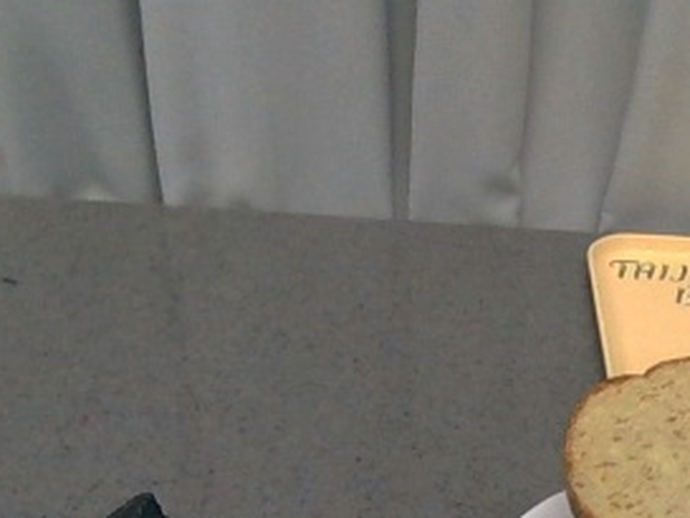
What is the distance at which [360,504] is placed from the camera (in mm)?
490

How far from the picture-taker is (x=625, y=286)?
67.0cm

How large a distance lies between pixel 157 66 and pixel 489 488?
397 mm

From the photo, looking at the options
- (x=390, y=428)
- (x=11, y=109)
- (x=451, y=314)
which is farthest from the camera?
(x=11, y=109)

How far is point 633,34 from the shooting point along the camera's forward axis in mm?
670

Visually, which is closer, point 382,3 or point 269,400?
point 269,400

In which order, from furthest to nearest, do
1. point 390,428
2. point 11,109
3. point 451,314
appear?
point 11,109, point 451,314, point 390,428

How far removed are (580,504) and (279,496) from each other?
0.638ft

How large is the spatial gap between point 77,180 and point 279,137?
0.166m

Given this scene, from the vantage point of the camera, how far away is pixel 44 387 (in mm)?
587

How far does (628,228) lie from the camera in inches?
28.56

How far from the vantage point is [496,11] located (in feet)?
2.197

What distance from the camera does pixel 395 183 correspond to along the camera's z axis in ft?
2.510

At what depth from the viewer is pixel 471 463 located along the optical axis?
1.688ft

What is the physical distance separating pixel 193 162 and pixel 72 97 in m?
0.095

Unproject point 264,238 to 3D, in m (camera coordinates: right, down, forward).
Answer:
(-0.055, -0.013, 0.741)

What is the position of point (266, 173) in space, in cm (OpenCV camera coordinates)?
(-5.5, -6.1, 76.4)

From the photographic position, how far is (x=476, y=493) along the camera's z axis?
49.4cm

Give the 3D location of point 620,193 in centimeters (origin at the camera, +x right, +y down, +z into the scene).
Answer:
(19.8, -4.7, 71.2)

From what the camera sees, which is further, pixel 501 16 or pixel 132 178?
pixel 132 178

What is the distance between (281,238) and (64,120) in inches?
7.13

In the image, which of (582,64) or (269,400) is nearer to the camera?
(269,400)

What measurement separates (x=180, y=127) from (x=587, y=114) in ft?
0.953
